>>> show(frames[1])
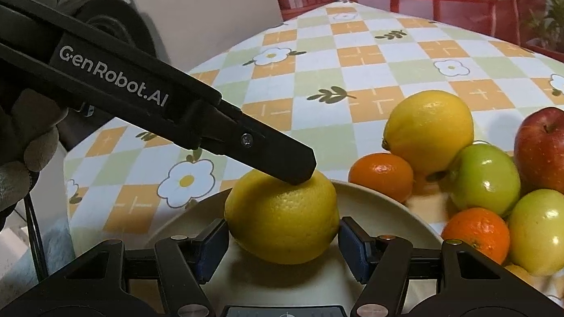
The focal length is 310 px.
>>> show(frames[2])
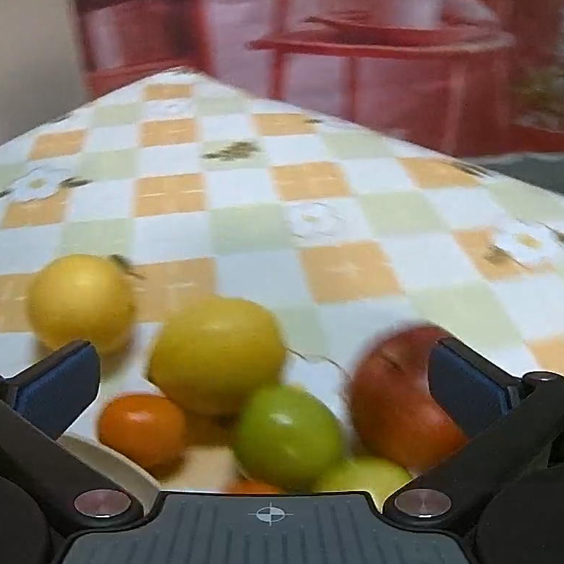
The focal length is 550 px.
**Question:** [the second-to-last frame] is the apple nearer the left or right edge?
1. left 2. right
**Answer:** 2

